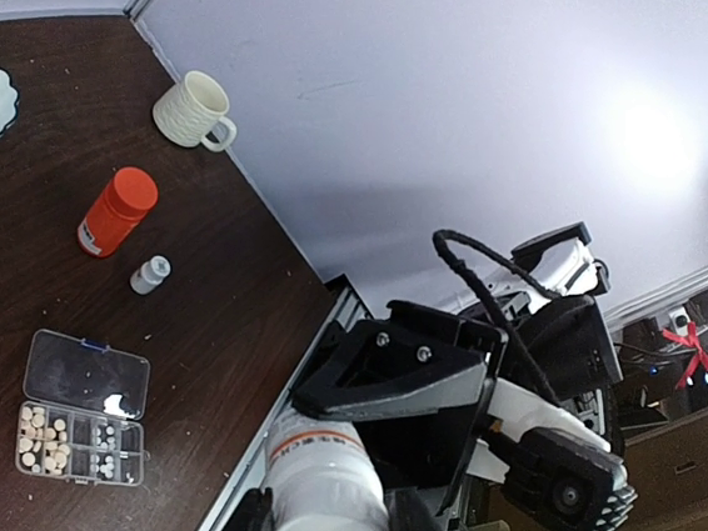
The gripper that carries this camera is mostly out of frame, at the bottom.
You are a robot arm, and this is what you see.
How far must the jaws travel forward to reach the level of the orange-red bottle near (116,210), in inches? 12.3
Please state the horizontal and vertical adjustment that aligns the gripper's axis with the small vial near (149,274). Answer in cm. left: 20.3; down: 7.7
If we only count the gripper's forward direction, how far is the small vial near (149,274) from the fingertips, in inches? 13.6
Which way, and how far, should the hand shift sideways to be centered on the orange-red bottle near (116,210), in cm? left: 21.3
